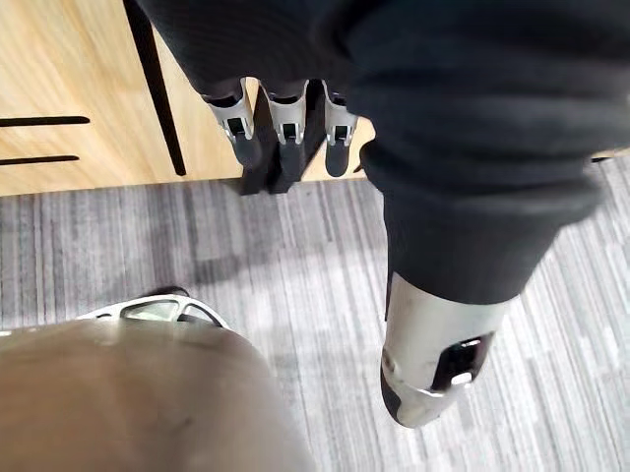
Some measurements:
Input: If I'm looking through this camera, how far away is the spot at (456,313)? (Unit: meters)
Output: 0.07
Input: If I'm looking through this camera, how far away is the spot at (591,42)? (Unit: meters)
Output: 0.04
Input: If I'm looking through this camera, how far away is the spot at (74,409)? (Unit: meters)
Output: 0.08
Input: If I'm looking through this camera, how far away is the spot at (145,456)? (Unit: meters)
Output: 0.07
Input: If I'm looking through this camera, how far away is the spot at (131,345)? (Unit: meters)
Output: 0.11
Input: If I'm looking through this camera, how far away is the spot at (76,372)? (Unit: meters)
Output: 0.09
